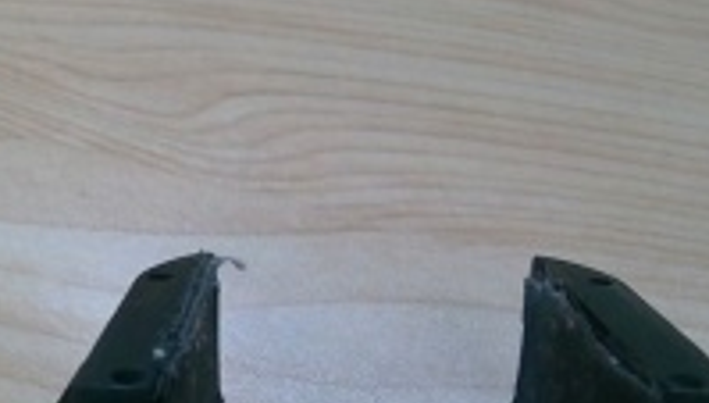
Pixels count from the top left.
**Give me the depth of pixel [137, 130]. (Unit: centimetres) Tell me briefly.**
The z-distance from the camera to pixel [137, 130] is 16.8 cm.

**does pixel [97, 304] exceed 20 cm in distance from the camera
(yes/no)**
no

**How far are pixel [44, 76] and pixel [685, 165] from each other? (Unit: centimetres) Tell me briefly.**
The estimated distance from pixel [685, 165] to pixel [44, 76] is 14.0 cm.

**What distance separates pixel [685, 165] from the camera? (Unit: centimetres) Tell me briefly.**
Looking through the camera, pixel [685, 165] is about 16.0 cm away.

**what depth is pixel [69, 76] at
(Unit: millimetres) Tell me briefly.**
The z-distance from the camera to pixel [69, 76] is 179 mm.

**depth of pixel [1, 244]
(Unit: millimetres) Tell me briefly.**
Relative to the camera, pixel [1, 244] sits at a depth of 149 mm.

